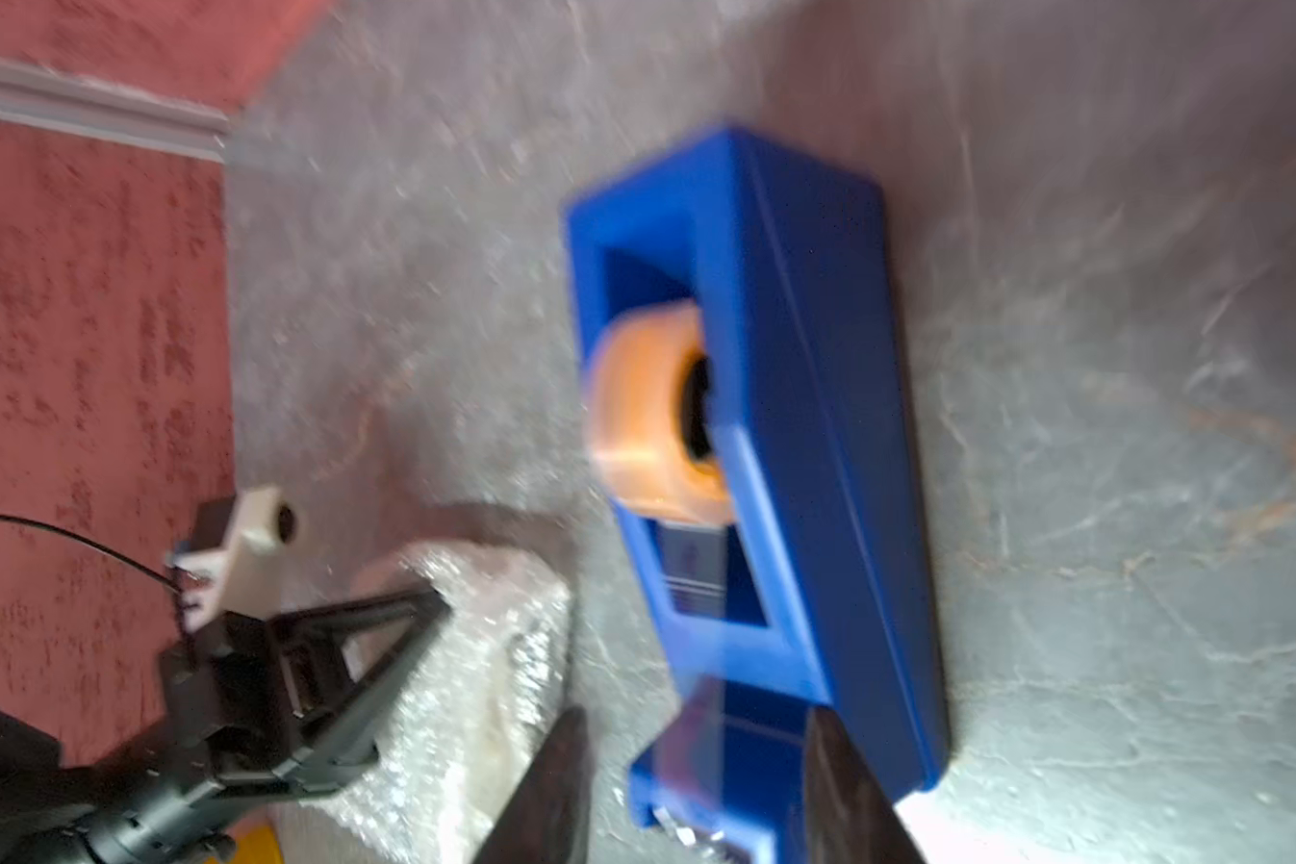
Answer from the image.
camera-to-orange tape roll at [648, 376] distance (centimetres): 13
